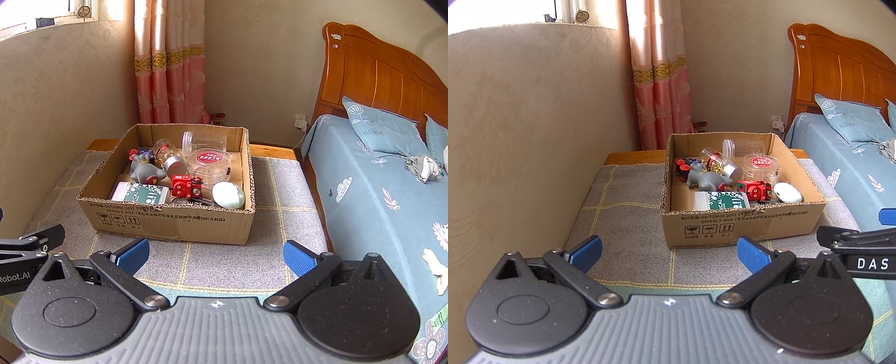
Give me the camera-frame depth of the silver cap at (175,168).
Roughly 14.2 in.
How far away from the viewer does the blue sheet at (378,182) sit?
Roughly 24.6 in.
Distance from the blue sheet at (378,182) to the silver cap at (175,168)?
Roughly 29.2 in.
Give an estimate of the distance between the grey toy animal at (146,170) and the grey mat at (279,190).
Roughly 10.0 in.
